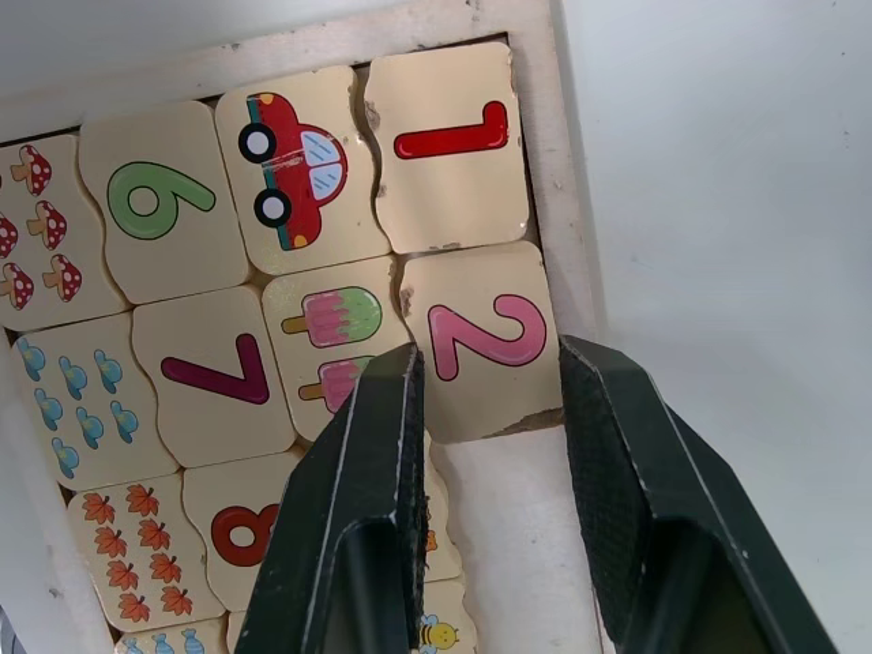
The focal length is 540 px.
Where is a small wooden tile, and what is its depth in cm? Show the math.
Location: (443, 115)
Edge pixels: (436, 51), (456, 247)
Apparent size = √((456 − 436)² + (247 − 51)²) = 197 px
Actual size ≈ 3.6 cm
Distance from the camera = focal length × actual size / apparent size = 540 × 3.6 / 197 = 9.9 cm
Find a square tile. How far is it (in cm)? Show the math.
Location: (483, 300)
Edge pixels: (466, 251), (500, 431)
Apparent size = √((500 − 466)² + (431 − 251)²) = 183 px
Actual size ≈ 3.6 cm
Distance from the camera = focal length × actual size / apparent size = 540 × 3.6 / 183 = 10.6 cm
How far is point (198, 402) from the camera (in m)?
0.11
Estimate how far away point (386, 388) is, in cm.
8.2
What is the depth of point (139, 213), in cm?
10.4
